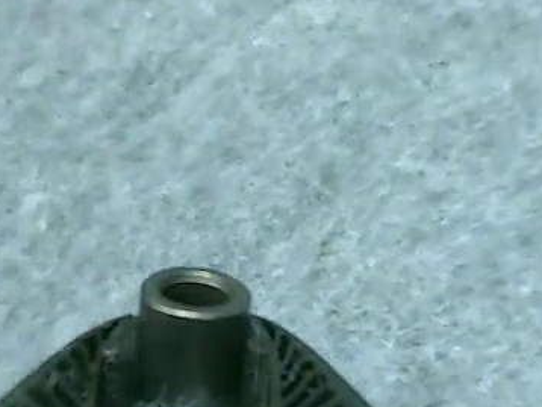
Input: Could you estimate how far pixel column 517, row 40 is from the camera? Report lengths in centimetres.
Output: Approximately 15.3 cm.
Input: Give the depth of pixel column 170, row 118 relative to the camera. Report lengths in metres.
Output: I'd estimate 0.162 m.
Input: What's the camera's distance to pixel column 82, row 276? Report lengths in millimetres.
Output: Somewhere near 163 mm.
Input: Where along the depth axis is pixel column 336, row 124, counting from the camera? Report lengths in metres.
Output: Around 0.157 m.
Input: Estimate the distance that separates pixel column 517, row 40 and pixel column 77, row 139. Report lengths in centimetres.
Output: Around 10.3 cm.
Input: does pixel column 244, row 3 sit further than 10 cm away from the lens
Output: Yes
